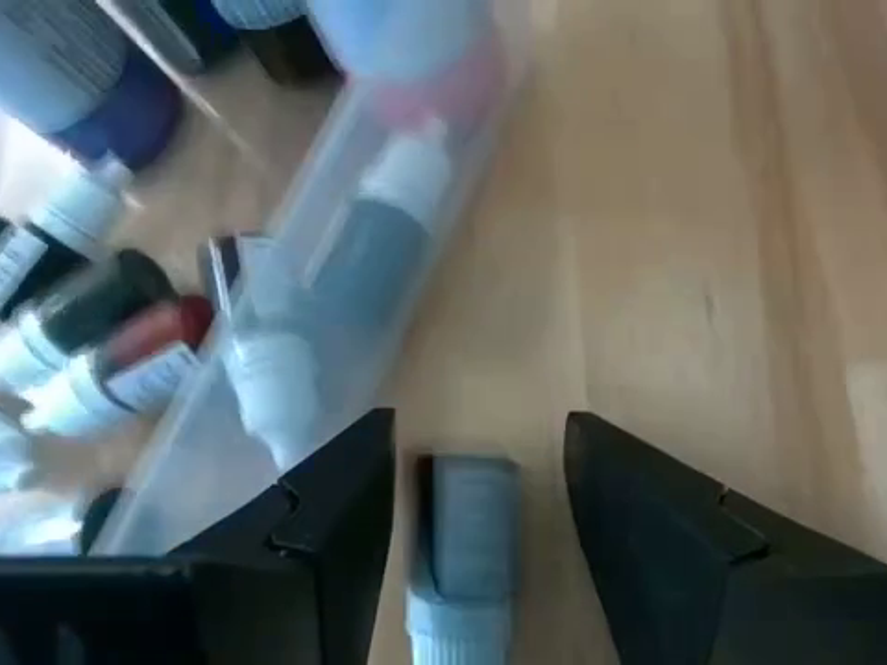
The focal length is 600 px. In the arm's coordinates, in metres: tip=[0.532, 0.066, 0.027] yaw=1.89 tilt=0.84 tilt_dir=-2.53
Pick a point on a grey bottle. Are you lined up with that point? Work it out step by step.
Grey bottle: at (464, 556)
Where the gripper would land if lowered straight down: (499, 450)
Error right in the picture ≈ -0.007 m
Error up in the picture ≈ -0.020 m
Picture right, in the arm's axes = (cos(yaw), sin(yaw)) = (cos(1.89), sin(1.89)) = (-0.314, 0.949)
Picture up, in the arm's axes = (-sin(yaw), cos(yaw)) = (-0.949, -0.314)
Move = error right × picture right + error up × picture up = -0.007 × (-0.314, 0.949) + (-0.020) × (-0.949, -0.314) = (0.021, 0.000) m
New position = tip + move = (0.532, 0.066) + (0.021, 0.000) = (0.553, 0.066) m
Length of the move = √(0.021² + 0.000²) = 0.021 m
Lined up (within 0.02 m)? 0.021 ≥ 0.02, so no
